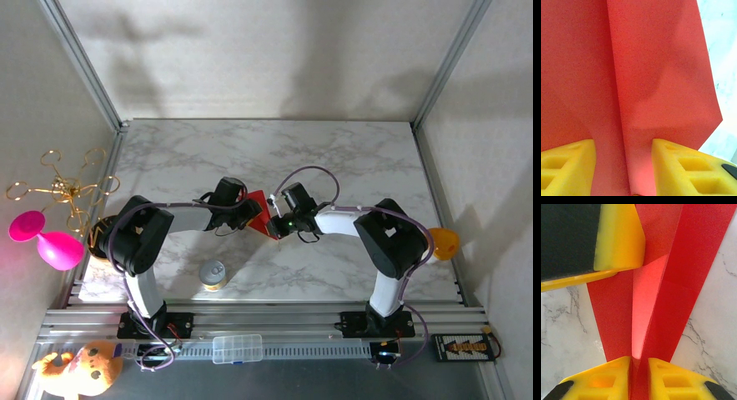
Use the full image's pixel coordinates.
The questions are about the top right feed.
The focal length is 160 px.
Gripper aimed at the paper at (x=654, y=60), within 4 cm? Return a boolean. false
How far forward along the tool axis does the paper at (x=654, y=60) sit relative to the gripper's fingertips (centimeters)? 1.5 cm
